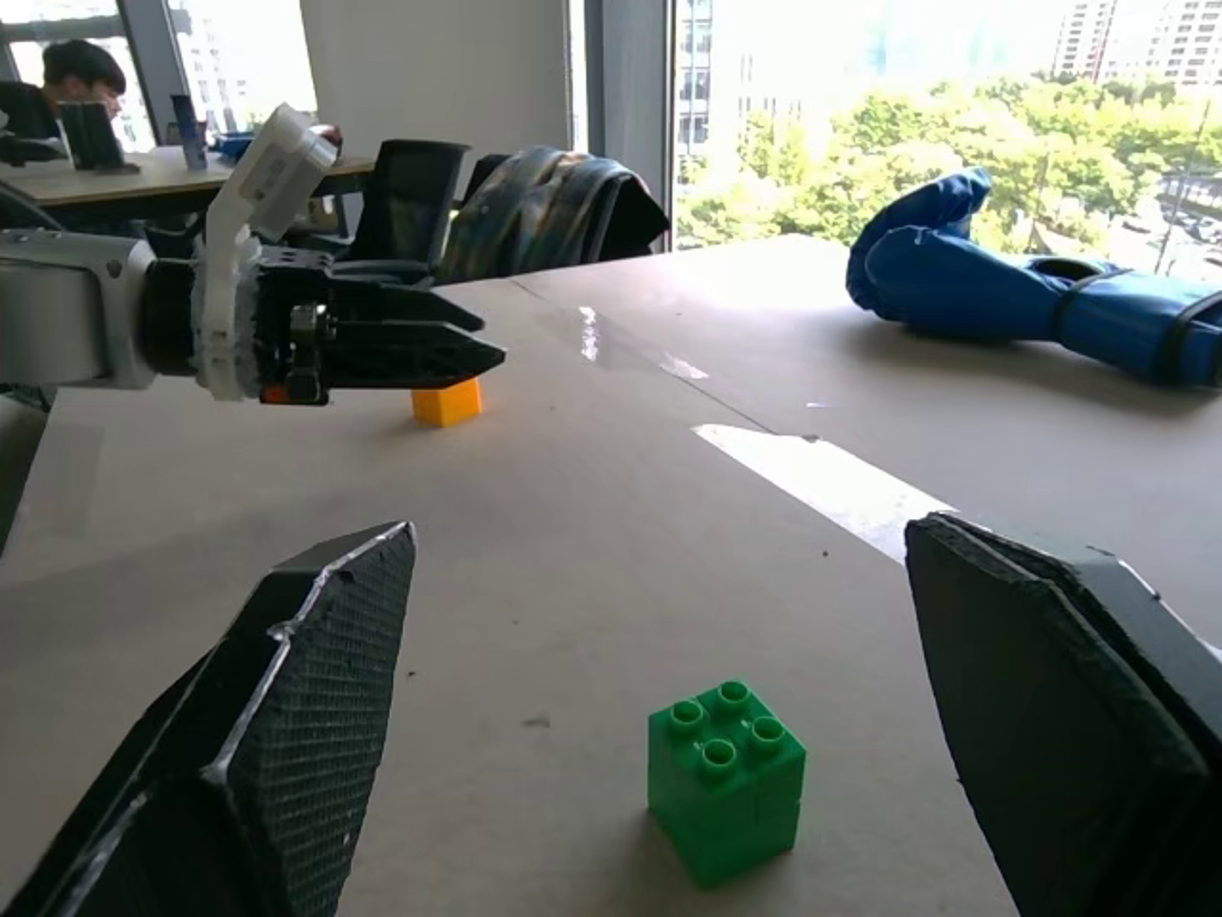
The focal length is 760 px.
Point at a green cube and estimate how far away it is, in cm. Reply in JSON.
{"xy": [726, 776], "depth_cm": 18.9}
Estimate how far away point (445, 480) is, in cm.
40.1
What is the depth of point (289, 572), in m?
0.079
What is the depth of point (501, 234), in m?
1.051
